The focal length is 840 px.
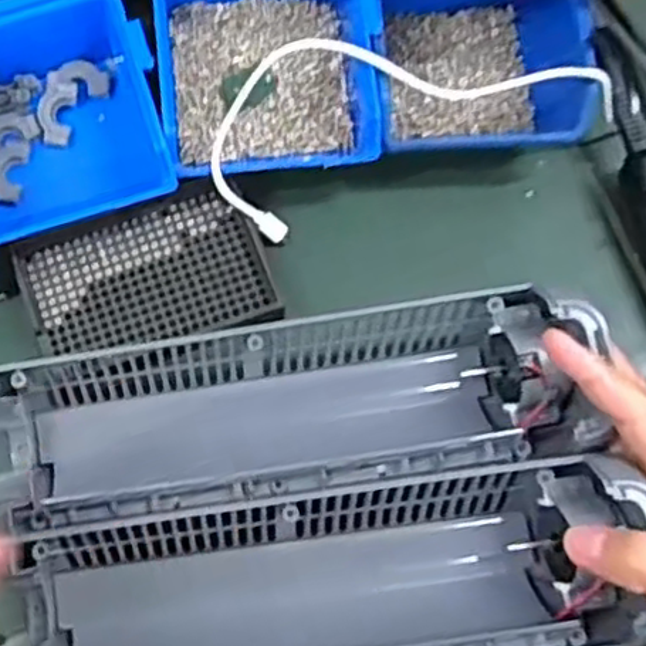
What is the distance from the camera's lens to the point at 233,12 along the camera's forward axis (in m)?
0.506

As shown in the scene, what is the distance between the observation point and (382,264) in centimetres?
50.4

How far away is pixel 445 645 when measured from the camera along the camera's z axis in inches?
15.61

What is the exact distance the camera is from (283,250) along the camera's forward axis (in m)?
0.490

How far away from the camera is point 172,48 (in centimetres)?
49.5

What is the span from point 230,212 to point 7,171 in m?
0.138

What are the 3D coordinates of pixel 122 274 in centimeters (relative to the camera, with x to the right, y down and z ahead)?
(-11.5, -2.8, 47.0)

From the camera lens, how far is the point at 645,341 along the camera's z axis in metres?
0.513

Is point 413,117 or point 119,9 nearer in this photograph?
point 119,9

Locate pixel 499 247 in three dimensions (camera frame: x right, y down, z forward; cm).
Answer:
(9.6, -4.3, 51.4)

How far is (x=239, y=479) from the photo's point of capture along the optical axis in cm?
40.2

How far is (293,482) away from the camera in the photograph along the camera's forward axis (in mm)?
411

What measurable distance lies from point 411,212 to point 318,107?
82mm

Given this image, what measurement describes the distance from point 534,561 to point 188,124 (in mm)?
301

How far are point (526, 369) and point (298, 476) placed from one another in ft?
0.394

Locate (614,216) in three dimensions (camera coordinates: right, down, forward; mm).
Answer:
(160, -61, 525)

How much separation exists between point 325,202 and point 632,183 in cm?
16.7

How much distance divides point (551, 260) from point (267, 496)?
22.4 cm

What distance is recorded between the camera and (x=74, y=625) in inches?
15.99
